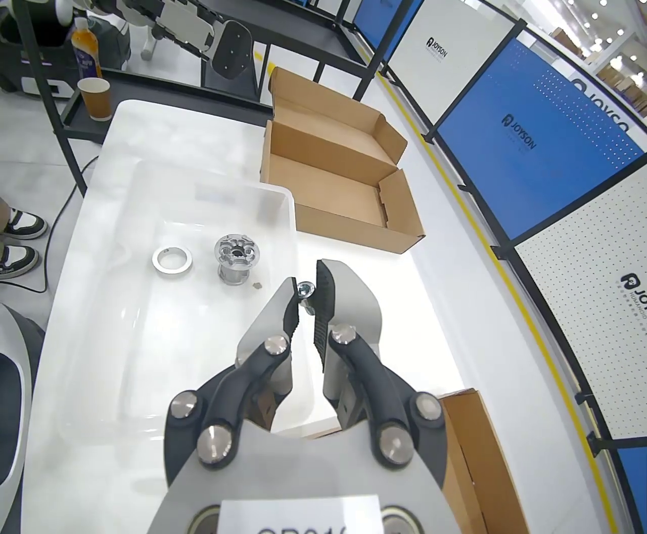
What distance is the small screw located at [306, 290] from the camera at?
0.4 ft
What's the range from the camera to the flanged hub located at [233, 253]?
1.0 ft
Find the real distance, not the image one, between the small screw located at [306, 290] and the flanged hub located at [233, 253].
0.7 ft
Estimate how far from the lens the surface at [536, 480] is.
3.2 ft
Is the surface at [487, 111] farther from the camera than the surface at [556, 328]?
Yep
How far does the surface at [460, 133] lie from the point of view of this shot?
7.0 ft
